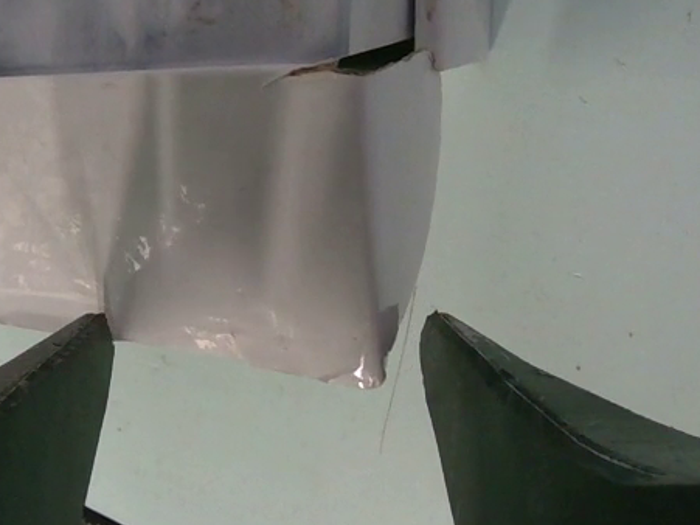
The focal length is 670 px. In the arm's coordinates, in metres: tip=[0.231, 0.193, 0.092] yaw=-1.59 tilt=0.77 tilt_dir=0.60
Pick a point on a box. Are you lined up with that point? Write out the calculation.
Box: pixel (182, 185)
Where the gripper would land if lowered straight down: (265, 328)
Gap right in the image ≈ -0.005 m
Gap up in the image ≈ 0.036 m
Image right, in the arm's axes = (cos(yaw), sin(yaw)) = (cos(-1.59), sin(-1.59)) = (-0.019, -1.000)
Image up, in the arm's axes = (-sin(yaw), cos(yaw)) = (1.000, -0.019)
Move = gap right × image right + gap up × image up = -0.005 × (-0.019, -1.000) + 0.036 × (1.000, -0.019) = (0.036, 0.004) m
Target = tip + move = (0.231, 0.193) + (0.036, 0.004) = (0.267, 0.197) m
Length of the move = √(0.036² + 0.004²) = 0.036 m
Lined up (within 0.02 m)? 0.036 ≥ 0.02, so no
